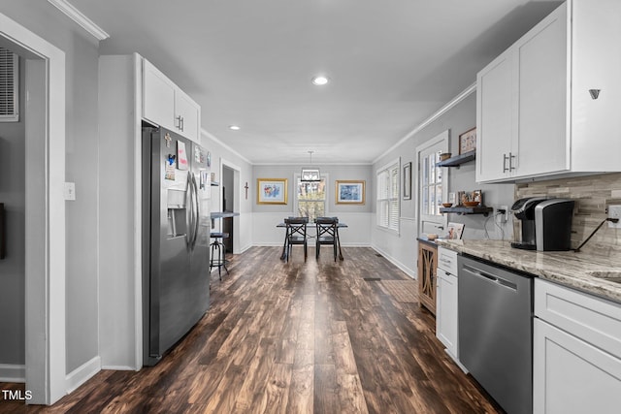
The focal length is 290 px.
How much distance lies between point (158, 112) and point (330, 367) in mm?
2331

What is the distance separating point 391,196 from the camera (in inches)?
255

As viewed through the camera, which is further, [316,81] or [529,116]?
[316,81]

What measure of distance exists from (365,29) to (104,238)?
2362 mm

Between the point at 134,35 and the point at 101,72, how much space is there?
358mm

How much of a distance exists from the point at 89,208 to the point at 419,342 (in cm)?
276

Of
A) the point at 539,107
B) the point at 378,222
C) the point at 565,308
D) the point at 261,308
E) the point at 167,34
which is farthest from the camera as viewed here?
the point at 378,222

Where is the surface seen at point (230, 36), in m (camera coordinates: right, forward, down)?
(-0.58, 2.09, -1.23)

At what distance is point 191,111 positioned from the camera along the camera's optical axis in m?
2.86

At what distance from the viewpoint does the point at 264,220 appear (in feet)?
27.4

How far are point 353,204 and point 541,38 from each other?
6.75 m

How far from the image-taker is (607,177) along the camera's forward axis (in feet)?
5.56

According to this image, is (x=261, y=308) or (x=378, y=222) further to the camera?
(x=378, y=222)

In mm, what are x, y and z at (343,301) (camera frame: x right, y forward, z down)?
(408, 3535, 1147)

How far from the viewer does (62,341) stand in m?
1.76

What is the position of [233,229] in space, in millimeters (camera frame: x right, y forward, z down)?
(-1832, 6887, 530)

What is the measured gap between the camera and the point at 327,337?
256 centimetres

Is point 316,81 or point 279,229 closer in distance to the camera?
point 316,81

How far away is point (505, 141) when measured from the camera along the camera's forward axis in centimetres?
202

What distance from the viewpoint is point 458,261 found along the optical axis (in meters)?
2.06

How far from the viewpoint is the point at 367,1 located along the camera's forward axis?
5.69 ft

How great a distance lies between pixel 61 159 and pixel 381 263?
528cm

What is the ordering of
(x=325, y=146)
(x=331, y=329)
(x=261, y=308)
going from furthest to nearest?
1. (x=325, y=146)
2. (x=261, y=308)
3. (x=331, y=329)
